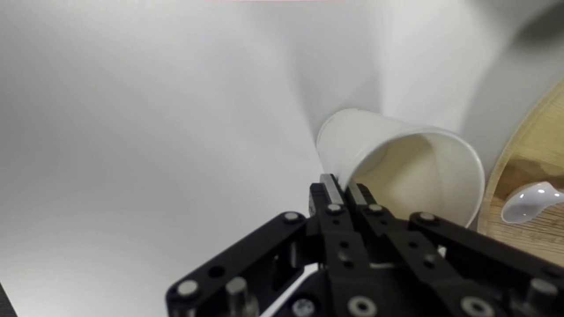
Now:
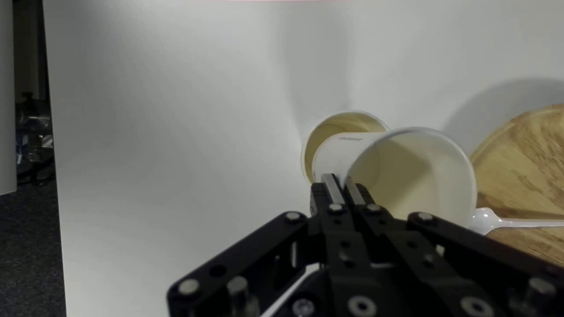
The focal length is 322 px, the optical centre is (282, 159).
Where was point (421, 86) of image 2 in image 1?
[441, 21]
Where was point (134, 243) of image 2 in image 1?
[88, 276]
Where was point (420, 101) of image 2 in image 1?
[439, 44]
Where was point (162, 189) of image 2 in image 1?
[105, 212]
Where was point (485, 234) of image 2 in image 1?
[530, 211]
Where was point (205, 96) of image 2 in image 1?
[129, 82]
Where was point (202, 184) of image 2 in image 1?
[155, 199]
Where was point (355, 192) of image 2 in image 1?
on the gripper
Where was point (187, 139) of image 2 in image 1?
[119, 144]
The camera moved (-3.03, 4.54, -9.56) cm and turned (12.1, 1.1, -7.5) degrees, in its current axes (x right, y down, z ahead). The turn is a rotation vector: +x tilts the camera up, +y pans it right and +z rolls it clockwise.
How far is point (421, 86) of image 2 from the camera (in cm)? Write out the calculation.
Match in image 1: (441, 21)
Lens distortion: small
Corrected for the turn = (441, 21) rotated by (-12.1, -1.1, 7.5) degrees = (436, 116)
Parallax in y = 116 − 86 = 30 px
Pixels from centre = 116 − 159 = -43 px
Depth = (focal length × move down − pixels from centre × move ahead) / parallax = (322 × 4.54 − (-43) × (-9.56)) / 30 = (1461.88 − 411.08) / 30 = 1050.8 / 30 = 35.0 cm
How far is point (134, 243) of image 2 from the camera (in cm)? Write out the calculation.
Match in image 1: (88, 276)
Lens distortion: small
Corrected for the turn = (88, 276) rotated by (-12.1, -1.1, 7.5) degrees = (40, 331)
Parallax in x = 40 − 134 = -94 px
Pixels from centre = 40 − 282 = -242 px
Depth = (focal length × move right − pixels from centre × move ahead) / parallax = (322 × (-3.03) − (-242) × (-9.56)) / (-94) = (-975.66 − 2313.52) / (-94) = -3289.18 / (-94) = 35.0 cm
